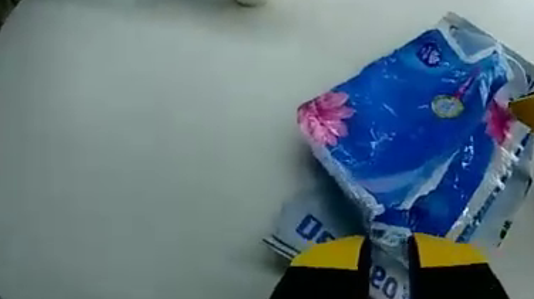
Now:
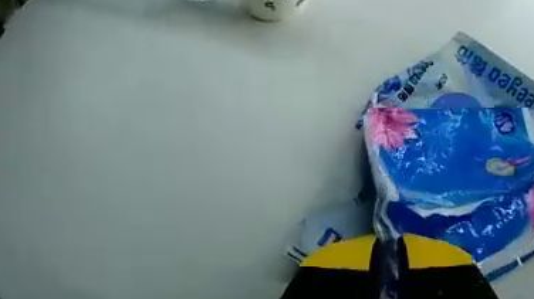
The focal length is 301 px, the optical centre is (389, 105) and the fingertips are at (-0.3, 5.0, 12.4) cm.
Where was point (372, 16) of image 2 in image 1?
out of view
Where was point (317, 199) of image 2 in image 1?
[296, 183]
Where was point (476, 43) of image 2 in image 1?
[466, 22]
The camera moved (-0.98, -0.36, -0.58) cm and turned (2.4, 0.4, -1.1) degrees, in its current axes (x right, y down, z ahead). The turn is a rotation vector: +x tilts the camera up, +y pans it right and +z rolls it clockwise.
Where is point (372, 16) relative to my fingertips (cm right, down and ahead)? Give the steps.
Match in image 1: out of view, so can't triangulate
Estimated depth ≈ 24.8 cm
Right of the camera ≈ -1.5 cm
Down from the camera ≈ -7.6 cm
Offset = (right, down, depth) - fingertips = (-1.5, -7.6, 24.8) - (-0.3, 5.0, 12.4) = (-1.2, -12.6, 12.4) cm
Between the fingers? no
